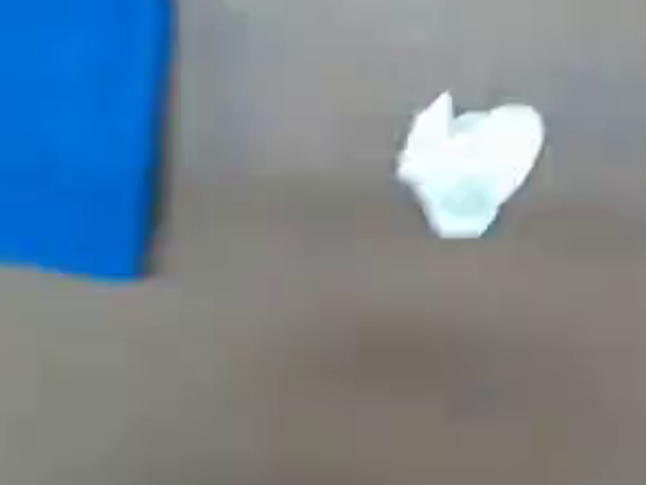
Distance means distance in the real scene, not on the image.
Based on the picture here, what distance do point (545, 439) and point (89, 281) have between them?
0.296 metres

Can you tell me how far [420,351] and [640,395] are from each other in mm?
140

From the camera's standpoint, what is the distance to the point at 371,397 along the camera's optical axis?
528 millimetres

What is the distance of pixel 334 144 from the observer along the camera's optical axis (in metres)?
0.502

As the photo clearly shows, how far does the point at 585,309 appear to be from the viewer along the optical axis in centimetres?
50.3

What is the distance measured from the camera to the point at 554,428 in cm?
51.9

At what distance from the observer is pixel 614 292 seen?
1.637 ft

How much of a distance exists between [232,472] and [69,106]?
0.242 meters

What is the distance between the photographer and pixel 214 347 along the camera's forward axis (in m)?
0.533

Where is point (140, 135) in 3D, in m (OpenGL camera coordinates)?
(-0.101, 0.060, -0.496)

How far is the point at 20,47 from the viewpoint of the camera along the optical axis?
494 millimetres

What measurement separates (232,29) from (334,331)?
0.187 metres

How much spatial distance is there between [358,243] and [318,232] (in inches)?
0.96

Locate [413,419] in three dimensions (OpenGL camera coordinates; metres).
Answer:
(0.057, -0.110, -0.528)

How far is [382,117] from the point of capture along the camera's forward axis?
49.6cm

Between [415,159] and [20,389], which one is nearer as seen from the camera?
[415,159]

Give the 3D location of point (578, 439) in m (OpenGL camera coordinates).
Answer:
(0.160, -0.124, -0.519)

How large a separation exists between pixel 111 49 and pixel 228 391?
21.2 centimetres

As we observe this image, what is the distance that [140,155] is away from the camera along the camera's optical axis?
1.634 ft

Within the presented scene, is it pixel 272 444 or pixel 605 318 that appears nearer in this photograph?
pixel 605 318
